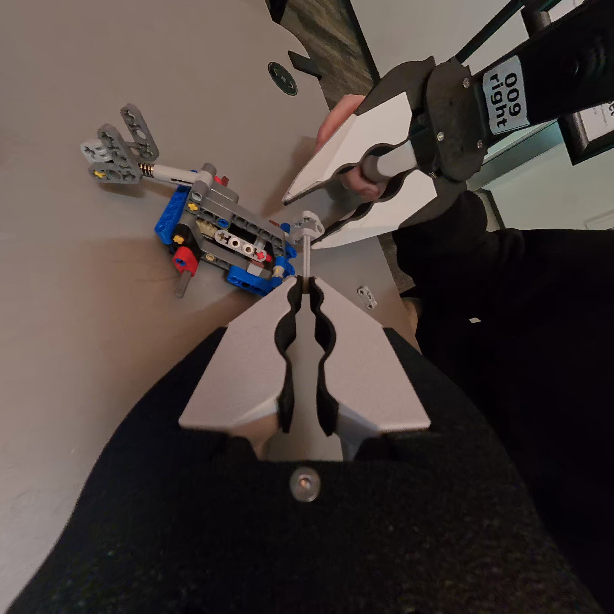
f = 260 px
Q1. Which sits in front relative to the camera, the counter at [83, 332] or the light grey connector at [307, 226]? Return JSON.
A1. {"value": "counter"}

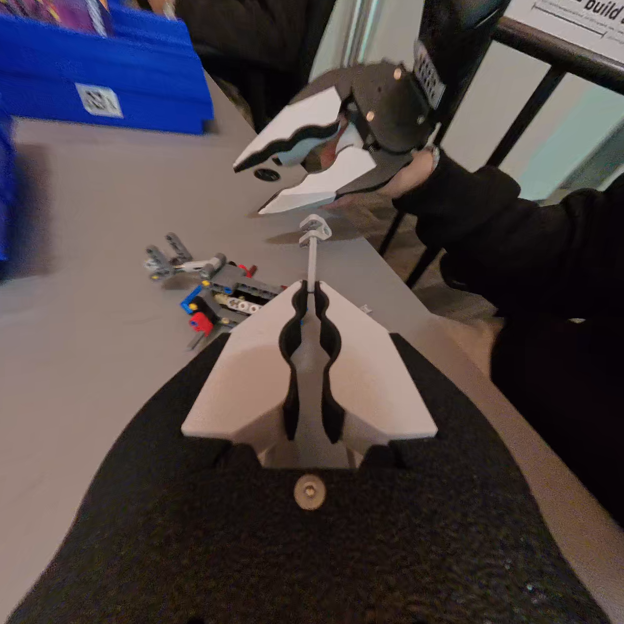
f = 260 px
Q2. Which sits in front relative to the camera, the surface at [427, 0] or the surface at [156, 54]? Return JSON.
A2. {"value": "surface at [427, 0]"}

